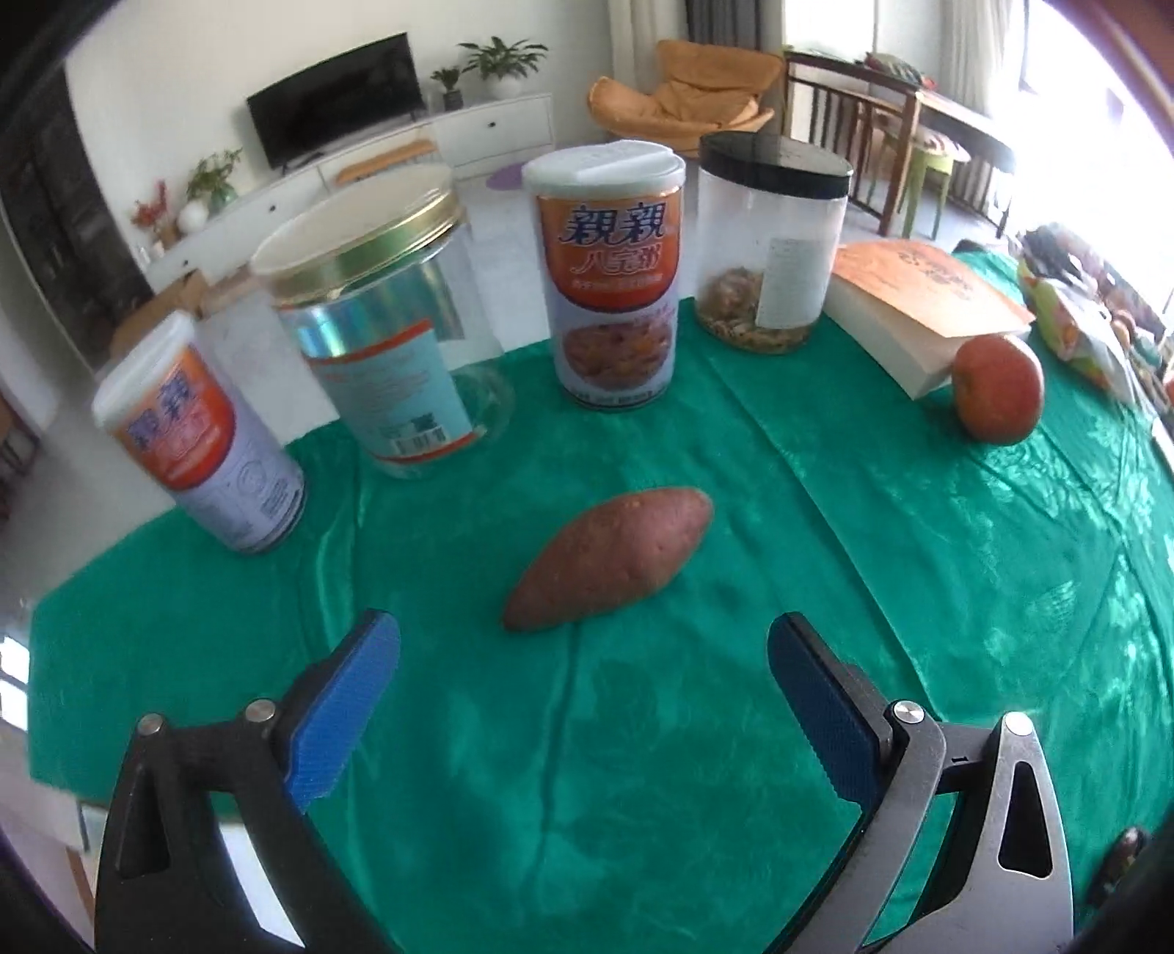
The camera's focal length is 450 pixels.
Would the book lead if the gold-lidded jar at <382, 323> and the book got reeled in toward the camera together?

no

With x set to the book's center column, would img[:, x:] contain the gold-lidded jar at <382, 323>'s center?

no

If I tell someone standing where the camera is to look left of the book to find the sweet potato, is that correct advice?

yes

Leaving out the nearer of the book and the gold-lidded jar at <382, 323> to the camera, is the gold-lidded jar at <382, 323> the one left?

no

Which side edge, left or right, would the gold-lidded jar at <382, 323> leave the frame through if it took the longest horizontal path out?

right

